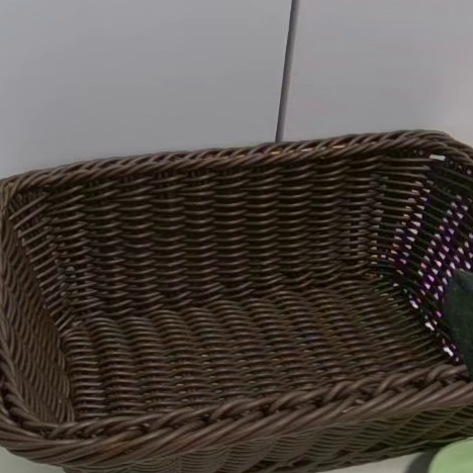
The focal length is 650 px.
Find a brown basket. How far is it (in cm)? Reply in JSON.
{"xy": [212, 348], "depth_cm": 40.1}
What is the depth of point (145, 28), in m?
0.342
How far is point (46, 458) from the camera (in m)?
0.244
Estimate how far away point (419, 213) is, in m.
0.413
